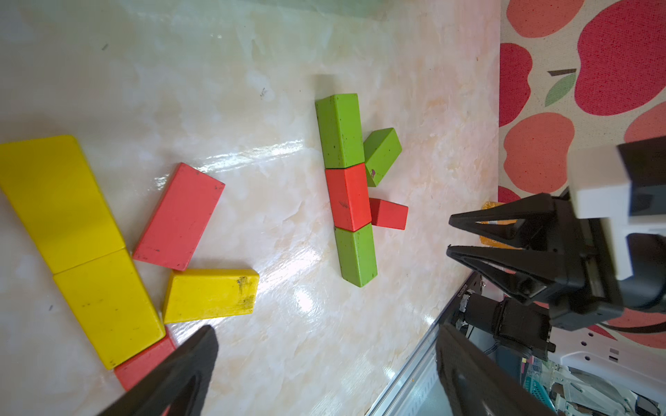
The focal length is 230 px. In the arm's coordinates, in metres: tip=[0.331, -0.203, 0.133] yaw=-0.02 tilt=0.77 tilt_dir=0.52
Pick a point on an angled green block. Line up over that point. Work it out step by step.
Angled green block: pixel (355, 243)
Going straight down, the gripper lands at: (233, 259)
Gap right in the picture ≈ 0.111 m
Gap up in the picture ≈ -0.002 m
Picture right, in the arm's axes = (cos(yaw), sin(yaw)) = (cos(-0.02), sin(-0.02)) = (1.000, -0.020)
Picture up, in the arm's axes = (-sin(yaw), cos(yaw)) = (0.020, 1.000)
Move = gap right × picture right + gap up × picture up = 0.111 × (1.000, -0.020) + (-0.002) × (0.020, 1.000) = (0.111, -0.004) m
Goal = tip + move = (0.331, -0.203) + (0.111, -0.004) = (0.442, -0.207) m
Length of the move = √(0.111² + (-0.004)²) = 0.111 m
Lined up to begin with (within 0.02 m)? 0.111 ≥ 0.02, so no
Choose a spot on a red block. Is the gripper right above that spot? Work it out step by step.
Red block: pixel (179, 221)
Going straight down, the gripper lands at: (233, 259)
Gap right in the picture ≈ -0.037 m
Gap up in the picture ≈ 0.035 m
Picture right, in the arm's axes = (cos(yaw), sin(yaw)) = (cos(-0.02), sin(-0.02)) = (1.000, -0.020)
Picture up, in the arm's axes = (-sin(yaw), cos(yaw)) = (0.020, 1.000)
Move = gap right × picture right + gap up × picture up = -0.037 × (1.000, -0.020) + 0.035 × (0.020, 1.000) = (-0.036, 0.036) m
Goal = tip + move = (0.331, -0.203) + (-0.036, 0.036) = (0.295, -0.167) m
Length of the move = √((-0.036)² + 0.036²) = 0.051 m
Lined up (within 0.02 m)? 0.051 ≥ 0.02, so no
